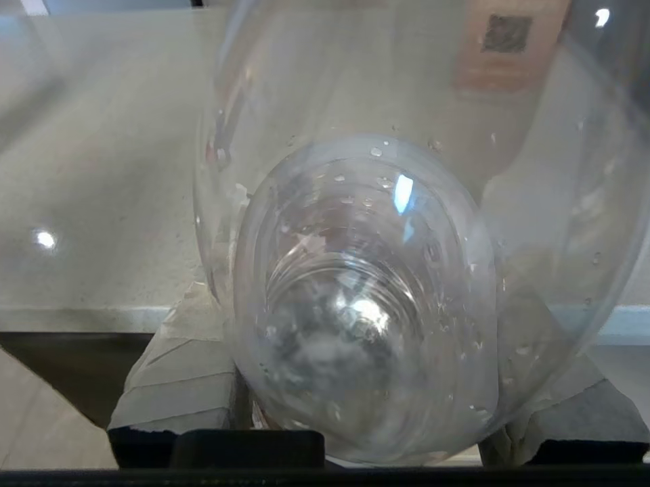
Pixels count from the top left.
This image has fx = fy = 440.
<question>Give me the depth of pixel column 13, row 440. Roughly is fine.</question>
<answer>Approximately 108cm</answer>
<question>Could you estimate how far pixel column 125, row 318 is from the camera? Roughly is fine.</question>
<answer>Approximately 34cm</answer>
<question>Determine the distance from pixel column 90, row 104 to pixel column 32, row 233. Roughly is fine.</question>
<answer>Approximately 22cm</answer>
